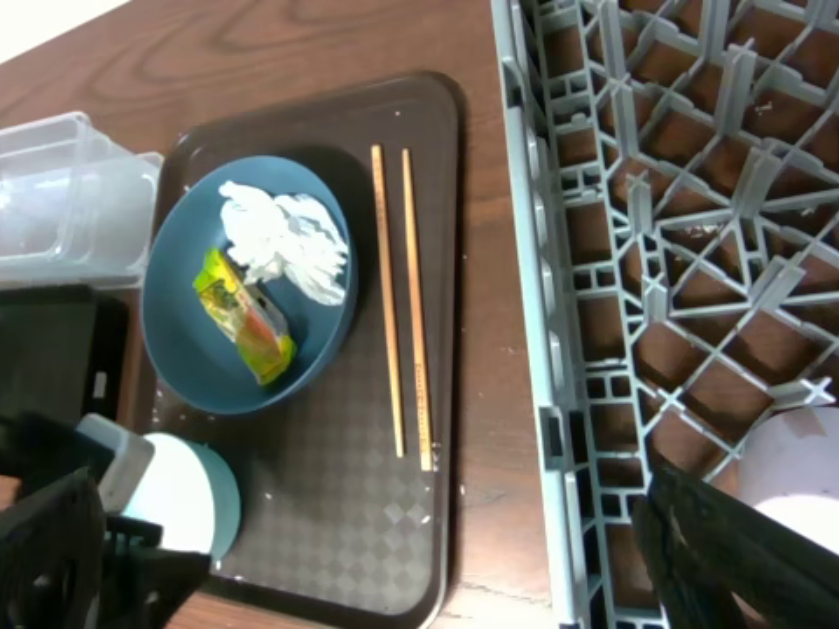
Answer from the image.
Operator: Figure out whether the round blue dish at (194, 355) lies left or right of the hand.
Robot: left
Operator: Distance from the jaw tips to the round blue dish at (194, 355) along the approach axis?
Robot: 13.6in
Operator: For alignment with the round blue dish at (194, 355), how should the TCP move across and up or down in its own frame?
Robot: 5.6in to the left, 6.3in down
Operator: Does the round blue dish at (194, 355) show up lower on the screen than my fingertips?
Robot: no
